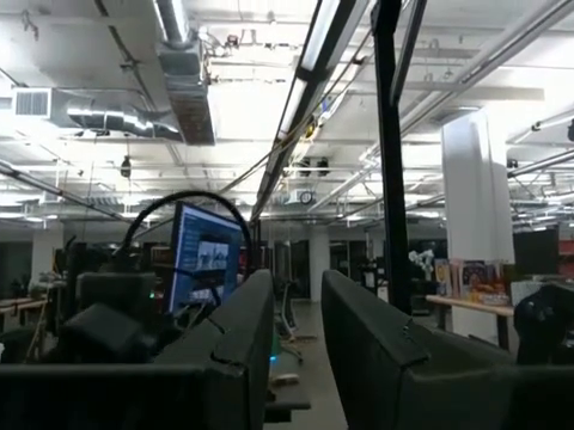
Comparing pixel x=469, y=169 and pixel x=46, y=51, the smaller distance from the camera belongs to pixel x=46, y=51.
The distance between the lens and pixel x=358, y=345 is 7 centimetres.
Looking through the camera, pixel x=22, y=167 is about 467 centimetres away.
In this photo, of pixel x=493, y=194 and pixel x=496, y=51, the more distant one is pixel x=493, y=194.
Pixel x=370, y=274 lies at roughly 563 centimetres from the camera.
The distance separating pixel x=22, y=167 and pixel x=496, y=51 is roughly 529 centimetres.
The 3D distance between pixel x=358, y=345 and pixel x=370, y=274 comes to 574 centimetres.
